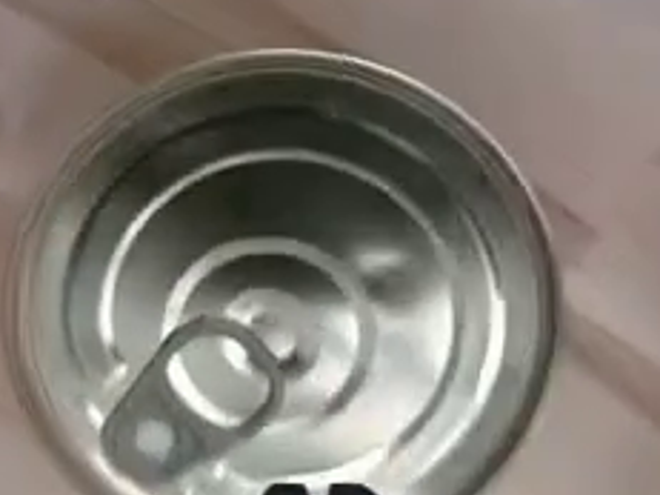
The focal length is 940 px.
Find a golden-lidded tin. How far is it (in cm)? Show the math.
Location: (287, 287)
Endpoints: (11, 312), (555, 275)
Size in pixels = sqrt((555 - 11)^2 + (312 - 275)^2) = 545 px
Actual size: about 10.3 cm
Distance from the camera = focal length * actual size / size in pixels = 940 * 10.3 / 545 = 17.8 cm
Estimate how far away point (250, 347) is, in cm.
16.6
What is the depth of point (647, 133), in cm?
16.5
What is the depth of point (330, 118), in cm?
16.0
